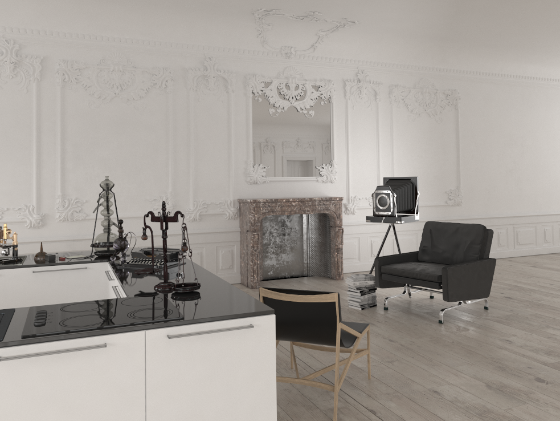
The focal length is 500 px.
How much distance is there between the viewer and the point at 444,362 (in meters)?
4.17

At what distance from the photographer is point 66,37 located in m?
6.41

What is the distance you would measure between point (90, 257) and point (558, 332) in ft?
14.2

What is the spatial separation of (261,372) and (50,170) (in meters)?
5.17

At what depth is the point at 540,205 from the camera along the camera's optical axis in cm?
989

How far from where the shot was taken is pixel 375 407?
11.1ft

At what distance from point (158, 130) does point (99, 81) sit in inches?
39.3

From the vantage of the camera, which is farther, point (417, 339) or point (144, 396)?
point (417, 339)

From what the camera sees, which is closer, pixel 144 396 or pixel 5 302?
pixel 144 396

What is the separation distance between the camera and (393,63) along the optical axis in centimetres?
840

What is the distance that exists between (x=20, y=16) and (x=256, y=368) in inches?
231

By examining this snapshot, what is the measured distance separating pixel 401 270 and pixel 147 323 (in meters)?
3.93

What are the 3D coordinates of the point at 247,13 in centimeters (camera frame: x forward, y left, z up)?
(677, 45, 272)

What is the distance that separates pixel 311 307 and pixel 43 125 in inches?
188

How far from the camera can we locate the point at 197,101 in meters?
7.15

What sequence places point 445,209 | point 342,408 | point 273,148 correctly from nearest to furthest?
point 342,408 → point 273,148 → point 445,209

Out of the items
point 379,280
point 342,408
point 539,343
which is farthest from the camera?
point 379,280

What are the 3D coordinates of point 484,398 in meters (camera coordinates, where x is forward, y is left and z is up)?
(3.50, -1.37, -1.25)

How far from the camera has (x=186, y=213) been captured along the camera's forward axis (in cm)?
716

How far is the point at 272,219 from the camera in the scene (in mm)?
7795

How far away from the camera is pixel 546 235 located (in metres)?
9.95

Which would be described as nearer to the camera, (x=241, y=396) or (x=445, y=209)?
(x=241, y=396)

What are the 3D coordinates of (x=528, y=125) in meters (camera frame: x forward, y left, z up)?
(9.71, -4.84, 1.66)
